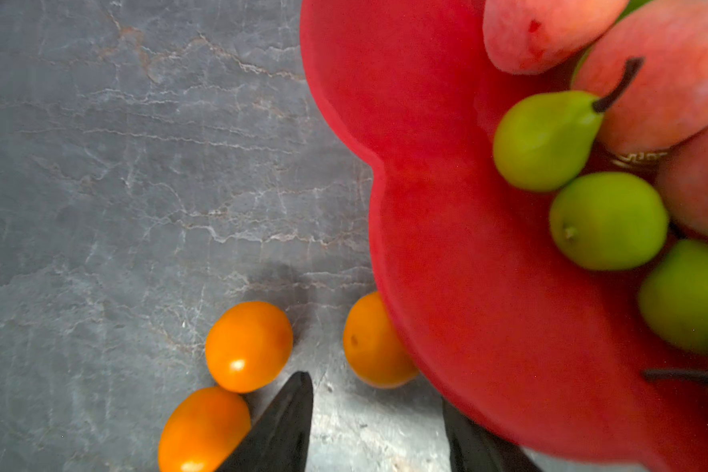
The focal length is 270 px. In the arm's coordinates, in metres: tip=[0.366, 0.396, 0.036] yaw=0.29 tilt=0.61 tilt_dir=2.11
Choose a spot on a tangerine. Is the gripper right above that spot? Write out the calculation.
Tangerine: pixel (374, 340)
Spot straight below the gripper: (378, 384)
Error right in the picture ≈ -0.001 m
Error up in the picture ≈ 0.016 m
Picture right, in the arm's axes = (cos(yaw), sin(yaw)) = (cos(0.29), sin(0.29)) = (0.958, 0.286)
Picture up, in the arm's axes = (-sin(yaw), cos(yaw)) = (-0.286, 0.958)
Move = error right · picture right + error up · picture up = -0.001 · (0.958, 0.286) + 0.016 · (-0.286, 0.958) = (-0.006, 0.015) m
New position = tip + move = (0.366, 0.396) + (-0.006, 0.015) = (0.360, 0.411) m
Length of the move = √((-0.006)² + 0.015²) = 0.016 m
Lined up (within 0.02 m)? 0.016 < 0.02, so yes
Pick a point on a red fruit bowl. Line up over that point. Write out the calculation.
Red fruit bowl: pixel (416, 207)
Spot straight below the gripper: (378, 384)
Error right in the picture ≈ 0.014 m
Error up in the picture ≈ 0.055 m
Picture right, in the arm's axes = (cos(yaw), sin(yaw)) = (cos(0.29), sin(0.29)) = (0.958, 0.286)
Picture up, in the arm's axes = (-sin(yaw), cos(yaw)) = (-0.286, 0.958)
Move = error right · picture right + error up · picture up = 0.014 · (0.958, 0.286) + 0.055 · (-0.286, 0.958) = (-0.002, 0.057) m
New position = tip + move = (0.366, 0.396) + (-0.002, 0.057) = (0.364, 0.453) m
Length of the move = √((-0.002)² + 0.057²) = 0.057 m
Lined up to begin with (within 0.02 m)? 0.057 ≥ 0.02, so no
